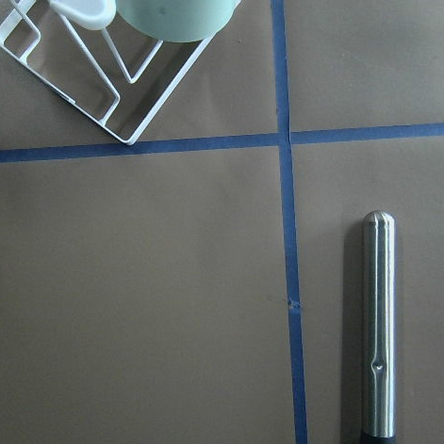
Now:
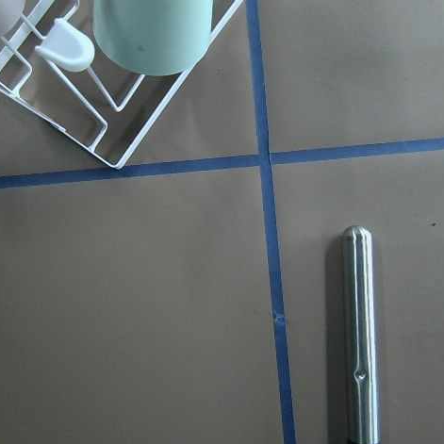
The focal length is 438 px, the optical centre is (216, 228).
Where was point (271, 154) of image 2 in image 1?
[292, 133]
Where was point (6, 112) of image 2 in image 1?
[12, 81]
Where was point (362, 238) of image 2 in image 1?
[384, 224]
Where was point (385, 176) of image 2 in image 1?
[409, 160]
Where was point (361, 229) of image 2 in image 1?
[384, 214]
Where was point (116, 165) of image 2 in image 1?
[128, 141]
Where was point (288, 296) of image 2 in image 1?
[305, 282]
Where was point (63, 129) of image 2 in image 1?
[72, 101]
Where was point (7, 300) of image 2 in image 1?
[11, 279]
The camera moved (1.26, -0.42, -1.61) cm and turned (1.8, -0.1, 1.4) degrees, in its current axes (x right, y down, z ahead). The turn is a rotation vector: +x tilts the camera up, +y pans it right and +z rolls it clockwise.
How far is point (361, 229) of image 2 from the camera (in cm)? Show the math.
Same point in image 1: (384, 214)
Lens distortion: small
Without the rotation = (384, 214) rotated by (-1.8, 0.1, -1.4) degrees = (385, 224)
Disparity in x = 385 - 361 = 24 px
Pixels from centre = 385 - 216 = 169 px
Depth = (focal length · move right - pixels from centre · move ahead) / disparity = (438 · 1.26 - 169 · (-1.61)) / 24 = (551.88 - (-272.09)) / 24 = 823.97 / 24 = 34.3 cm
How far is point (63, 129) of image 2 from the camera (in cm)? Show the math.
Same point in image 1: (72, 101)
Lens distortion: small
Without the rotation = (72, 101) rotated by (-1.8, 0.1, -1.4) degrees = (71, 119)
Disparity in y = 119 - 129 = -10 px
Pixels from centre = 119 - 228 = -109 px
Depth = (focal length · move down - pixels from centre · move ahead) / disparity = (438 · (-0.42) - (-109) · (-1.61)) / (-10) = (-183.96 - 175.49) / (-10) = -359.45 / (-10) = 35.9 cm
